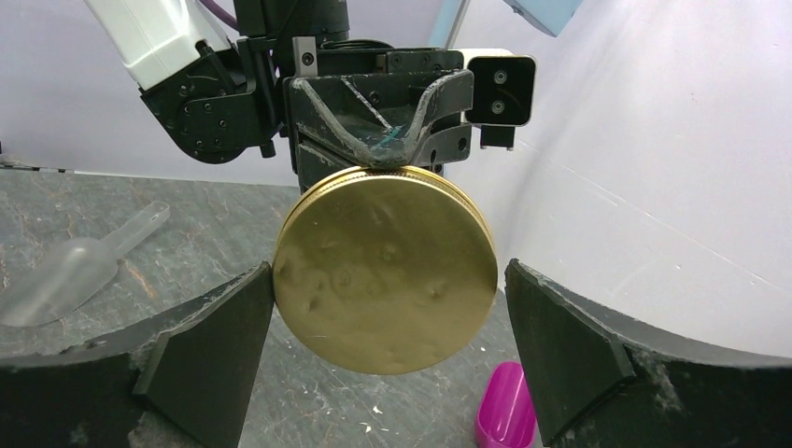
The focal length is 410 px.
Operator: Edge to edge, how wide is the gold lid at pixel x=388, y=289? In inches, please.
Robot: 3.0 inches
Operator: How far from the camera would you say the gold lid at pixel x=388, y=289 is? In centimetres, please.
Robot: 14.0 centimetres
